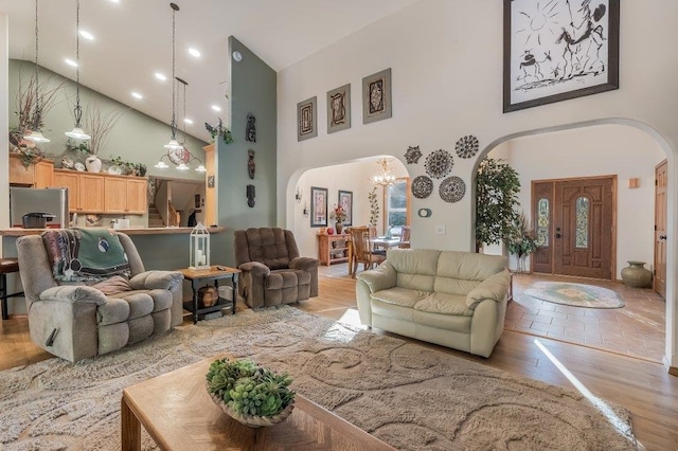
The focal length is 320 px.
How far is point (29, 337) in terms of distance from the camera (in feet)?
10.4

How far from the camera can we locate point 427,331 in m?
2.97

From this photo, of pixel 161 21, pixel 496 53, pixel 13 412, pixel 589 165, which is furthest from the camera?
pixel 589 165

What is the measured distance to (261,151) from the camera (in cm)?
568

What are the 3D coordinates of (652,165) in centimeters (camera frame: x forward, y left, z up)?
(563, -557, 106)

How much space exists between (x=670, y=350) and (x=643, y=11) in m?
2.81

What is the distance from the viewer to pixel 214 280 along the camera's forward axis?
3.93 m

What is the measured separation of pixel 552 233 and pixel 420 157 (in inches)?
177

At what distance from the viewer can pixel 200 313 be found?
3.69 meters

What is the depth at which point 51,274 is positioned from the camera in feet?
9.37

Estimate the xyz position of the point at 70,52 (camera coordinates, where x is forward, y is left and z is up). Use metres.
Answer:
(5.75, 4.88, 3.15)

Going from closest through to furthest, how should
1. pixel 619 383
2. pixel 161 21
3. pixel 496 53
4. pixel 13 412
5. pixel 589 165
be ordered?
pixel 13 412
pixel 619 383
pixel 496 53
pixel 161 21
pixel 589 165

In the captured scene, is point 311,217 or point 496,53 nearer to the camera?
point 496,53

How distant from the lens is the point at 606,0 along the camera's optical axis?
2.81m

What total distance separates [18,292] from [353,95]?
497cm

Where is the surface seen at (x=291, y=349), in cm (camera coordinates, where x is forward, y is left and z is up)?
(289, 43, -114)

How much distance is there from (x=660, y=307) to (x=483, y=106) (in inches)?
146

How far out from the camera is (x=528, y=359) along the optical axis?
2.77 m

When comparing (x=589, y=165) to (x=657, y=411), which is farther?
(x=589, y=165)

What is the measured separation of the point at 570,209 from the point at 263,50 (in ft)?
22.1

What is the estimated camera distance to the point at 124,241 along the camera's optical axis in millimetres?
3527

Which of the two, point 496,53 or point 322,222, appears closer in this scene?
point 496,53

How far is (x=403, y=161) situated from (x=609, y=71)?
2.18m
